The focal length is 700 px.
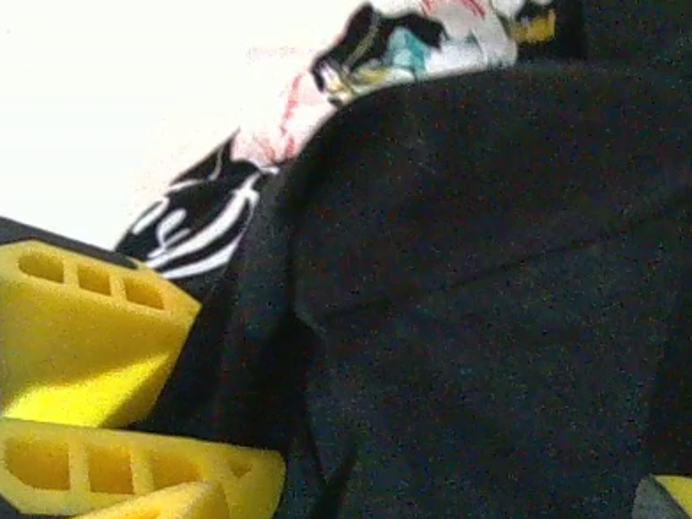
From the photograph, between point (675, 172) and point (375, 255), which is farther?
point (375, 255)

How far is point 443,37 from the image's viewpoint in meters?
0.20

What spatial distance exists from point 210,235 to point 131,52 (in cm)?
15.4

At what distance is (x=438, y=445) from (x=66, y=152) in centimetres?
25.5

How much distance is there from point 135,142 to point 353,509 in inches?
8.33

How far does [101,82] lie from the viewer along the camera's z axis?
331 mm

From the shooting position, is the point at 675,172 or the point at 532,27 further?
the point at 532,27

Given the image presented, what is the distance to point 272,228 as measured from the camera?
158mm

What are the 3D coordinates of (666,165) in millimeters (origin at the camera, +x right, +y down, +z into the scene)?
(61, -18, 125)

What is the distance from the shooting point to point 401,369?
0.471ft

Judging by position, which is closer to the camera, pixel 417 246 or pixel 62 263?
pixel 417 246

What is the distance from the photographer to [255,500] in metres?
0.14

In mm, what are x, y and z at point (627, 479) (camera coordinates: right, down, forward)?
(50, 39, 118)

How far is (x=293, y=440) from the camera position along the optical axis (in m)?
0.15

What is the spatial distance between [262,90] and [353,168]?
12.5 centimetres

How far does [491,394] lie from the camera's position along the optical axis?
134 millimetres

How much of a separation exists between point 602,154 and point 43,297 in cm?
12.5

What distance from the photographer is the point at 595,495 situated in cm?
12.0

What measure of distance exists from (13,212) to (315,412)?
24.3cm

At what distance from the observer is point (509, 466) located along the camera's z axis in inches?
5.06

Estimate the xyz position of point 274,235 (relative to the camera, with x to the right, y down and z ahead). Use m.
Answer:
(-0.015, -0.005, 0.157)

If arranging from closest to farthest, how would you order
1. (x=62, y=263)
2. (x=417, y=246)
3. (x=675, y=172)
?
(x=675, y=172) < (x=417, y=246) < (x=62, y=263)

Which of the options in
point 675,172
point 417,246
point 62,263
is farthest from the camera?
point 62,263
